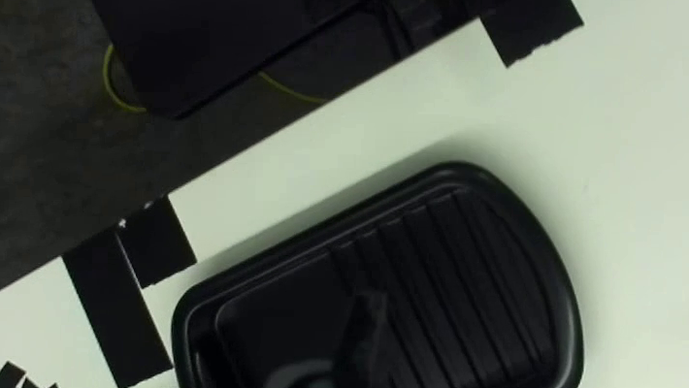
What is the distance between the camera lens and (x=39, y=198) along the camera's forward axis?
157.0cm

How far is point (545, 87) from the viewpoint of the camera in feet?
1.303

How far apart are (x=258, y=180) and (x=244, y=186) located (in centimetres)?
1.1

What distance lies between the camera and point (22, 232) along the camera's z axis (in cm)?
158.9

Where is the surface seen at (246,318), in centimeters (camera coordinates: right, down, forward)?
(-6.3, 8.2, 47.5)

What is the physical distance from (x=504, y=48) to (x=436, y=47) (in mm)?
41

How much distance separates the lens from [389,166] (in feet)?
1.428

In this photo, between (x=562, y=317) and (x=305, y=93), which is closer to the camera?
(x=562, y=317)

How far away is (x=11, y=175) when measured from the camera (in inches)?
62.76

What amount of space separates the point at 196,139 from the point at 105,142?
7.97 inches

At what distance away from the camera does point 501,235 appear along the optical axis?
402 mm

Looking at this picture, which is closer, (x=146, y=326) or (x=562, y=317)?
(x=562, y=317)

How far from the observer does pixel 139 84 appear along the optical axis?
1.597 feet

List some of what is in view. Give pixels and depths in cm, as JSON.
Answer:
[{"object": "black tray", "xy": [434, 303], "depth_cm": 42.1}]

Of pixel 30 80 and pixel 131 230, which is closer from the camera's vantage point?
pixel 131 230

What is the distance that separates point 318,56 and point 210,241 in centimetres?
86.8

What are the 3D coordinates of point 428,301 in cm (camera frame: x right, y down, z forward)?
(5.1, 6.4, 42.3)

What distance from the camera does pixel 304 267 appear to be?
0.456 meters
